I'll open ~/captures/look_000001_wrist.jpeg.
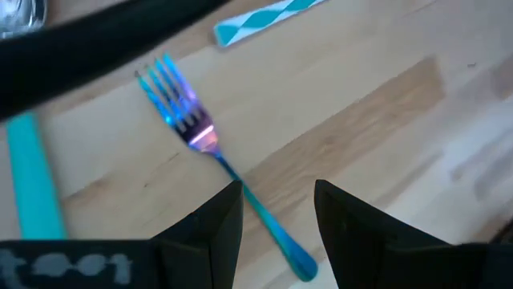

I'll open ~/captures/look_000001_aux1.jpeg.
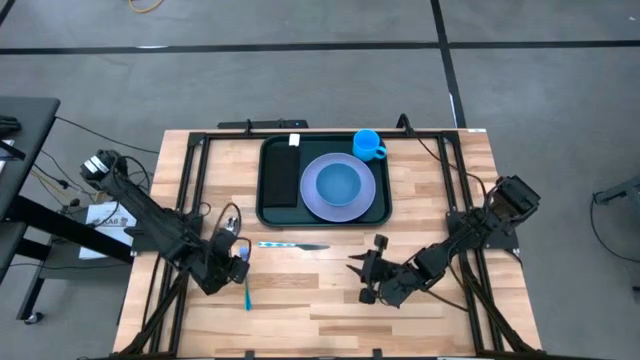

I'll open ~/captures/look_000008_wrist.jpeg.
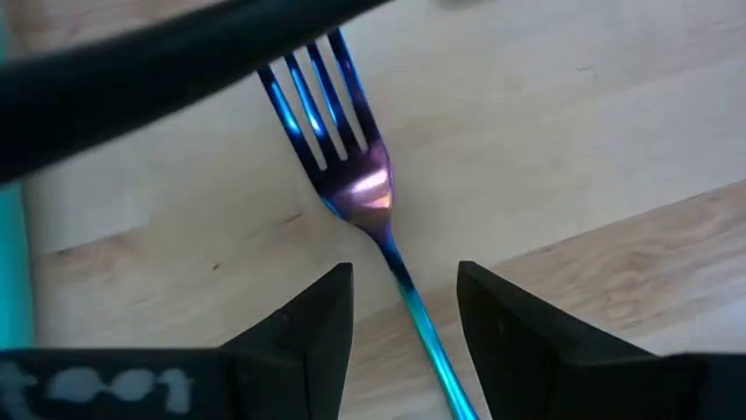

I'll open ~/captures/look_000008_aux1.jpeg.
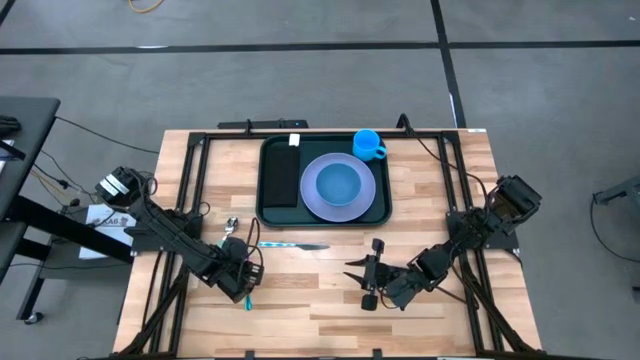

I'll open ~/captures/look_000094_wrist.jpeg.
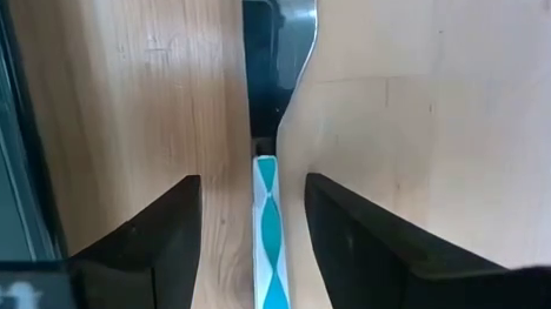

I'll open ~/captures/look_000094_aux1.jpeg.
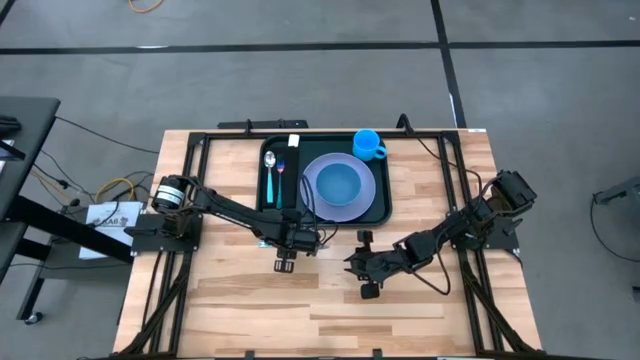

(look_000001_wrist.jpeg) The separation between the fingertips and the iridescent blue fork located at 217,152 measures 9 centimeters.
